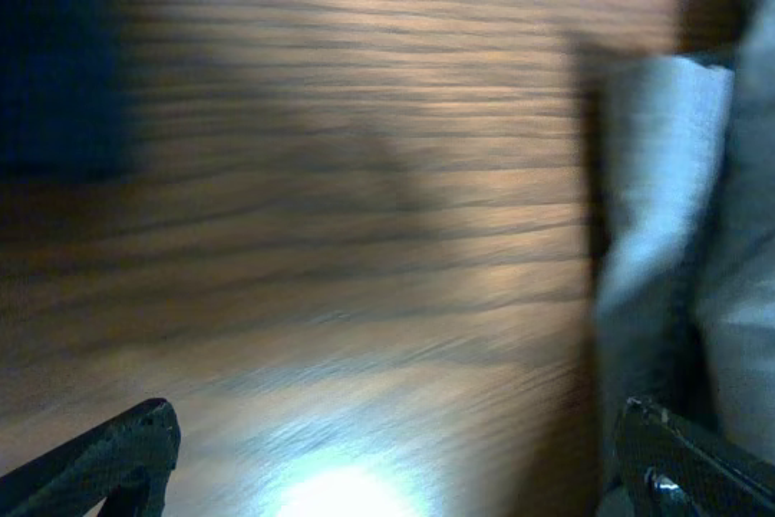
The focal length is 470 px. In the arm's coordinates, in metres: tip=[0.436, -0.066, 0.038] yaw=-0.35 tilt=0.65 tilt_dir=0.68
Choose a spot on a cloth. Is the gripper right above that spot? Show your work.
Cloth: pixel (729, 264)
Where the gripper would land: (340, 385)
Error right in the image ~ 0.129 m
Error up in the image ~ 0.037 m
Image right, in the arm's axes = (cos(yaw), sin(yaw)) = (cos(-0.35), sin(-0.35)) = (0.939, -0.343)
Image up, in the arm's axes = (-sin(yaw), cos(yaw)) = (0.343, 0.939)
Move = error right * image right + error up * image up = 0.129 * (0.939, -0.343) + 0.037 * (0.343, 0.939) = (0.134, -0.010) m
New position = tip + move = (0.436, -0.066) + (0.134, -0.010) = (0.570, -0.076) m
Length of the move = sqrt(0.134**2 + (-0.010)**2) = 0.134 m
Lined up (within 0.02 m)? 0.134 >= 0.02, so no
